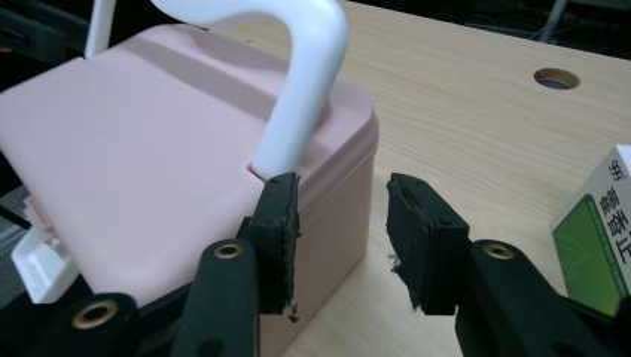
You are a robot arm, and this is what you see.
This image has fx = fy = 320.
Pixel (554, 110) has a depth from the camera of 364mm.
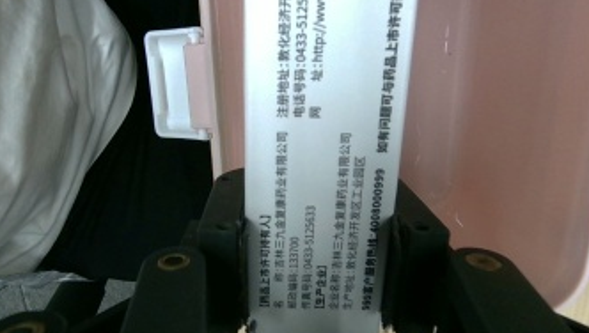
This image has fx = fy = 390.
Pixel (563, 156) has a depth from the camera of 176mm.
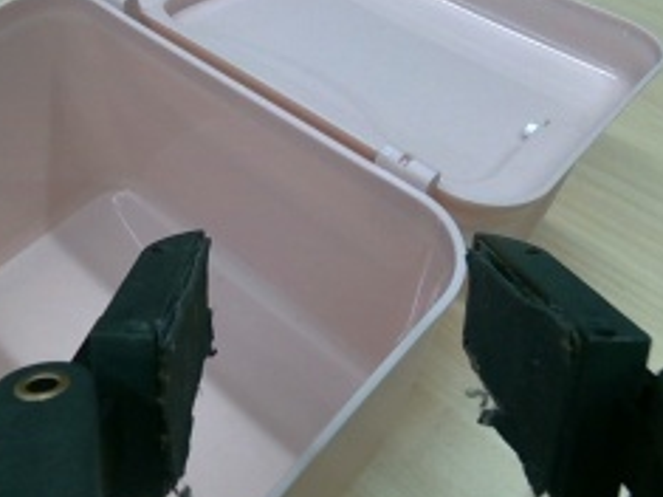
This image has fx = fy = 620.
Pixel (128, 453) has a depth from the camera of 73mm.
